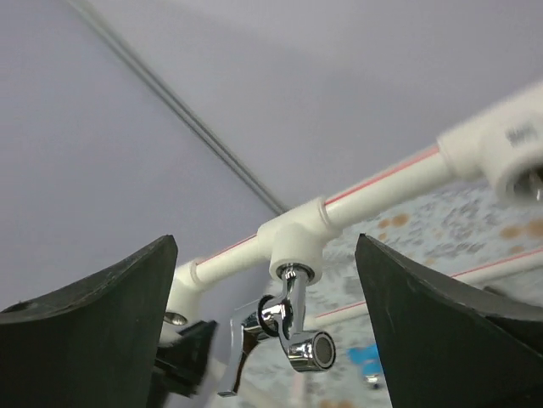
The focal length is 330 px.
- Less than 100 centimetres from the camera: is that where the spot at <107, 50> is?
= yes
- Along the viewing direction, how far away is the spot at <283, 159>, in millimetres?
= 871
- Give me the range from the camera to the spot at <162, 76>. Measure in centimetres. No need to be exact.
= 83
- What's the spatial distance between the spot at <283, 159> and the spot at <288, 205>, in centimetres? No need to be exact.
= 20
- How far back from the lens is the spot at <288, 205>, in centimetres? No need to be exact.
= 103
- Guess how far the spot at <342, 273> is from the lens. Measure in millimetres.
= 750
